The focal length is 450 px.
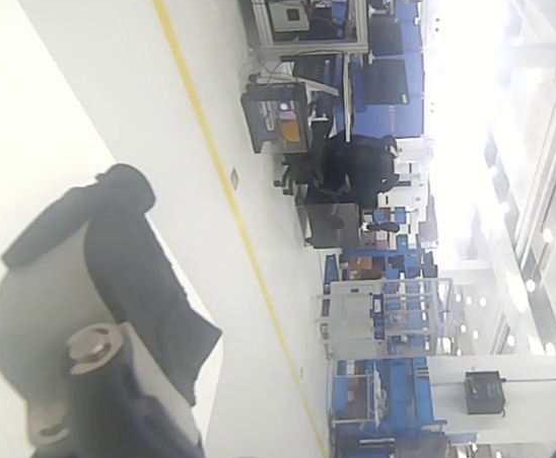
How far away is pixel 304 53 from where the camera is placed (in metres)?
3.453

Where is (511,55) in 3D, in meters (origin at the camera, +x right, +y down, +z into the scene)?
(2.987, -2.226, 5.094)

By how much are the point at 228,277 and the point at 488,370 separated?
4.480 m

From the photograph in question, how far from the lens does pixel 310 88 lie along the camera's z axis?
3.510m

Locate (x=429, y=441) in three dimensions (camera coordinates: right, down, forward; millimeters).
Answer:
(2006, 2729, 5680)

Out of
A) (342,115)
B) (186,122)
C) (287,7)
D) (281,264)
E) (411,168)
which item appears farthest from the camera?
(411,168)

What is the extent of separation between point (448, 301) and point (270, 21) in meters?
4.672

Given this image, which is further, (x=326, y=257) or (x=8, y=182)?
(x=326, y=257)

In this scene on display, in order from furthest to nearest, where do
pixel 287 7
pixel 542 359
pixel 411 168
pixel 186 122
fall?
pixel 542 359 > pixel 411 168 > pixel 287 7 > pixel 186 122

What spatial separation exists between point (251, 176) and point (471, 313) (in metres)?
4.472

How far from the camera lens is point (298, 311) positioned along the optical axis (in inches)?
186.44

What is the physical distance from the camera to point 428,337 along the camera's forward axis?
236.22 inches

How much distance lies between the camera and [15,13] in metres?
0.481

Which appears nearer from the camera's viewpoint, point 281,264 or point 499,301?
point 281,264

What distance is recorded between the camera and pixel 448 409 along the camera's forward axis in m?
5.809

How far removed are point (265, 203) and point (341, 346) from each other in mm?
2843

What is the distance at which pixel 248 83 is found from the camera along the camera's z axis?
3434mm

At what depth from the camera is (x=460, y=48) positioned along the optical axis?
5.164 metres

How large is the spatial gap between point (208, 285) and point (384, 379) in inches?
160.70

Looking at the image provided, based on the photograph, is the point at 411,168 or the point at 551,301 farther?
the point at 551,301

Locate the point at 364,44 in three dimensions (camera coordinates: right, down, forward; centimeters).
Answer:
(69.1, -143.0, 333.2)

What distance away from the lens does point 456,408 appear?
228.17 inches

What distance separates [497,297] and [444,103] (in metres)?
2.985
